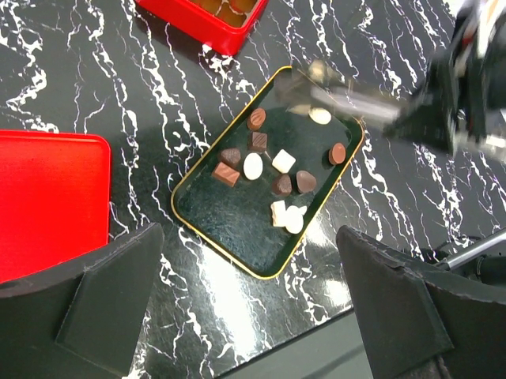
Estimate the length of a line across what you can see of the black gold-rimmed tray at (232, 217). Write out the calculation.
Physical span ≈ 18.3 cm
Edges: (222, 133), (318, 211)
Span in pixels = √((318 − 222)² + (211 − 133)²) = 124 px
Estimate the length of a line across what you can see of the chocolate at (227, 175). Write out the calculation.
Physical span ≈ 3.4 cm
Edges: (215, 168), (236, 180)
Span in pixels = √((236 − 215)² + (180 − 168)²) = 24 px
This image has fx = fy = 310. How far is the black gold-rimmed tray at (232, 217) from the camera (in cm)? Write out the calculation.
Distance = focal length × physical span / span in pixels = 310 × 18.3 / 124 = 45.8 cm
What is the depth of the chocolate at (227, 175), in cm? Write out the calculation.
Distance = focal length × physical span / span in pixels = 310 × 3.4 / 24 = 43.9 cm
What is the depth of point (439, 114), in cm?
27.1
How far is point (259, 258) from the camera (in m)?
0.436
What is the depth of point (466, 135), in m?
0.275
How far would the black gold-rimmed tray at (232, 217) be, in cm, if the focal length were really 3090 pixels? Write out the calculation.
Distance = focal length × physical span / span in pixels = 3090 × 18.3 / 124 = 456.0 cm
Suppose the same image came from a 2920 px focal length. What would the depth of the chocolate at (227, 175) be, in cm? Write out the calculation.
Distance = focal length × physical span / span in pixels = 2920 × 3.4 / 24 = 413.7 cm
